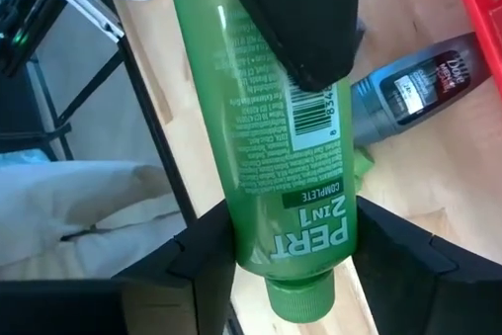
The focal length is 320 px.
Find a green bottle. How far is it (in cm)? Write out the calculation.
Position in the image: (280, 126)
Opposite edges: (215, 159), (351, 126)
Apparent size = √((351 - 215)² + (159 - 126)²) = 140 px
True size ≈ 3.5 cm
Distance from the camera = focal length · true size / apparent size = 320 · 3.5 / 140 = 8.0 cm
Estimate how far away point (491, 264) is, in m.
0.062
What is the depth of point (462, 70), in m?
0.196
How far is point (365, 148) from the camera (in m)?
0.254
